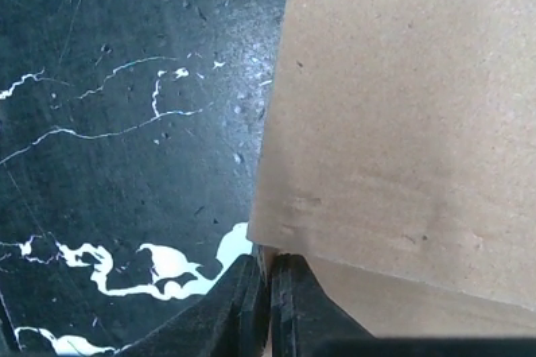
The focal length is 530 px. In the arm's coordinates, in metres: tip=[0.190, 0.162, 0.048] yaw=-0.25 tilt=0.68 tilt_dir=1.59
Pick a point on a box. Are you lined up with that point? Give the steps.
Box: pixel (494, 156)
Where the gripper would land, going straight down: (292, 228)
Gap right in the image ≈ 0.052 m
Gap up in the image ≈ 0.037 m
Image right, in the arm's axes = (cos(yaw), sin(yaw)) = (cos(-0.25), sin(-0.25)) = (0.969, -0.247)
Image up, in the arm's axes = (-sin(yaw), cos(yaw)) = (0.247, 0.969)
Move = gap right · image right + gap up · image up = 0.052 · (0.969, -0.247) + 0.037 · (0.247, 0.969) = (0.060, 0.023) m
Goal = tip + move = (0.190, 0.162) + (0.060, 0.023) = (0.250, 0.185) m
Distance to move = √(0.060² + 0.023²) = 0.064 m
Lined up (within 0.02 m)? 0.064 ≥ 0.02, so no
